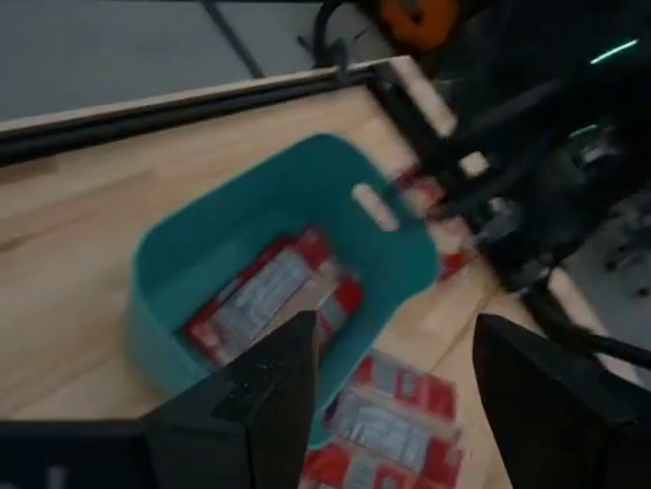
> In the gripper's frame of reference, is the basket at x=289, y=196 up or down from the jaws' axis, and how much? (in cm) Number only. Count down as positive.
5.9
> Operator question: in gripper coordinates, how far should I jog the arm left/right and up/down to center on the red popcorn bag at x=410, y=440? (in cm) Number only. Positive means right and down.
[4.0, 27.1]
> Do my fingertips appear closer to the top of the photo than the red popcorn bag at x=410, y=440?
yes
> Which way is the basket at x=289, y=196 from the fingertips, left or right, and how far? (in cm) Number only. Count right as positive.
-8.6
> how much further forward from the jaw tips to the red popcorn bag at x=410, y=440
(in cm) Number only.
26.7
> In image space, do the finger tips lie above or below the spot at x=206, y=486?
above
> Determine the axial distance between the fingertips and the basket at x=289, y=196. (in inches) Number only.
15.7
